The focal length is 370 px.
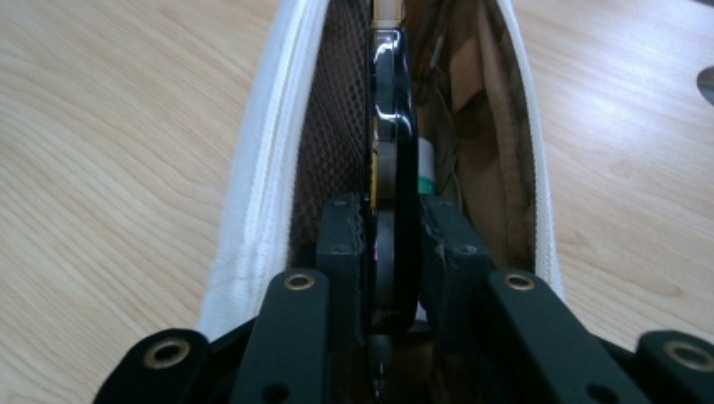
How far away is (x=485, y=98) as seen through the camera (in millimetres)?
126

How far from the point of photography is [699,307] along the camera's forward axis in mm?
178

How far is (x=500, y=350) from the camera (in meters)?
0.063

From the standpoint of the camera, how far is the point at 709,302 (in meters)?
0.179

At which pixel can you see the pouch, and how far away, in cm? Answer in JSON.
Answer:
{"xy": [268, 143], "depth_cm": 9.4}

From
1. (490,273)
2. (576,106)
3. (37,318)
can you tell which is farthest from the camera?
(576,106)

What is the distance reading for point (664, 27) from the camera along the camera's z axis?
0.896 ft

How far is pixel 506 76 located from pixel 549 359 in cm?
8.8

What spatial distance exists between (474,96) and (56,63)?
11.85 inches

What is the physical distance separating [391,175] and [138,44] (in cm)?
27.6

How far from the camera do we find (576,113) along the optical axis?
23.6cm

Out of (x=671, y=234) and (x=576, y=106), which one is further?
(x=576, y=106)

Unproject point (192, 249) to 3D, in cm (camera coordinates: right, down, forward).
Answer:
(-8.8, 2.6, 19.7)

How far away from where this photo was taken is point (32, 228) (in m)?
0.205

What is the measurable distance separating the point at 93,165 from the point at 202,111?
0.240ft

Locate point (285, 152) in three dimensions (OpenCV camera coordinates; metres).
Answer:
(-0.018, -0.012, 0.093)

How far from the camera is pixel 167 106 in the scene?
0.245 metres
